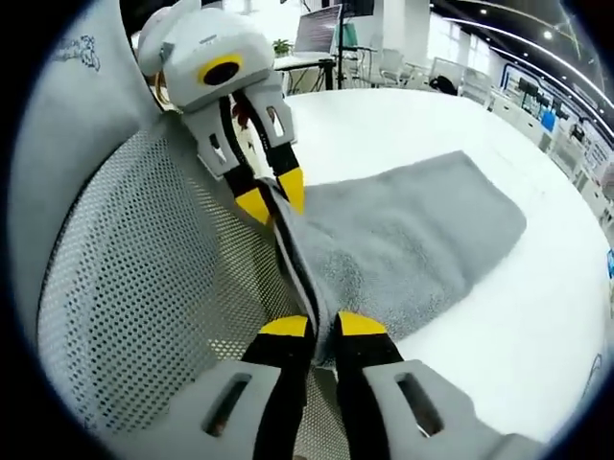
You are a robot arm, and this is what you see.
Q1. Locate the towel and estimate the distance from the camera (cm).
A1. 403,240, 18.8 cm

